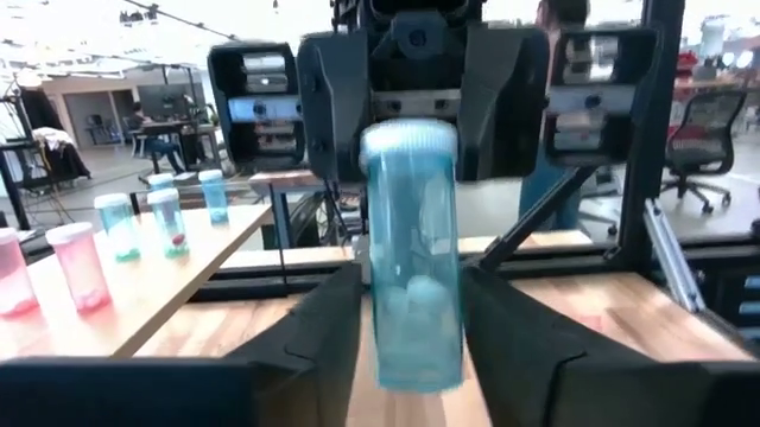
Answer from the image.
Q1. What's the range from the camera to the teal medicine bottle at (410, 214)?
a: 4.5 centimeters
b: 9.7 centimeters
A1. b: 9.7 centimeters

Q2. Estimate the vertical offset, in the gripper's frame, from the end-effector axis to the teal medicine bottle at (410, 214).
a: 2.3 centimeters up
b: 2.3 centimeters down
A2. a: 2.3 centimeters up

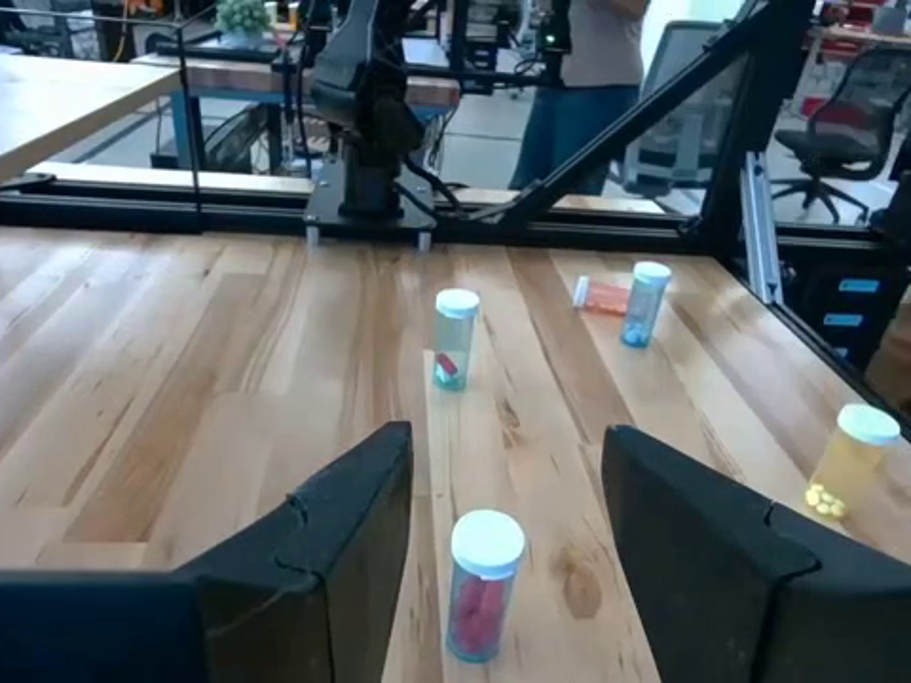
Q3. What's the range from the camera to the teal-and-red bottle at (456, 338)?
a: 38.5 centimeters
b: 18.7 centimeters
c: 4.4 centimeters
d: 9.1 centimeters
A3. a: 38.5 centimeters

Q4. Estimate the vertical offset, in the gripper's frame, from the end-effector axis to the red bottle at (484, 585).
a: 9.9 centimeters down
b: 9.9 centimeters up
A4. a: 9.9 centimeters down

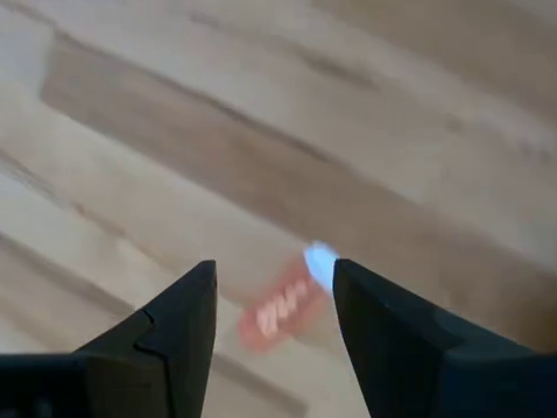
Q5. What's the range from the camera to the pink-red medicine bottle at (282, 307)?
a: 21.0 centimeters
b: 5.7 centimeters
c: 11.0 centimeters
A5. a: 21.0 centimeters

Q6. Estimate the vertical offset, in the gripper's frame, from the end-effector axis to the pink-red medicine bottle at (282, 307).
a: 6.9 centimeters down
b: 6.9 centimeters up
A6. a: 6.9 centimeters down

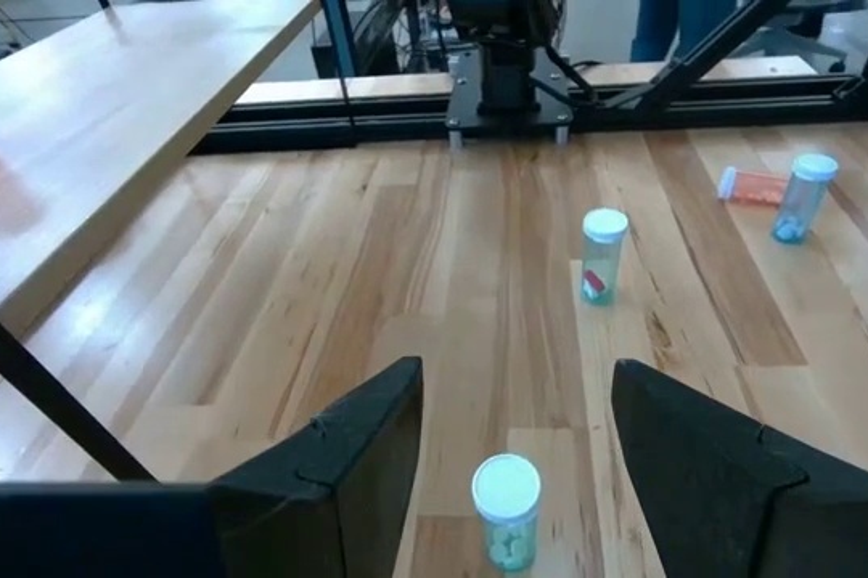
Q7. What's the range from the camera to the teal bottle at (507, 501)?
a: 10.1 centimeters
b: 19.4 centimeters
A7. b: 19.4 centimeters

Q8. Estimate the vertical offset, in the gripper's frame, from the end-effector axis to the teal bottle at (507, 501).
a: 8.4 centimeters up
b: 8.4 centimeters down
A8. b: 8.4 centimeters down

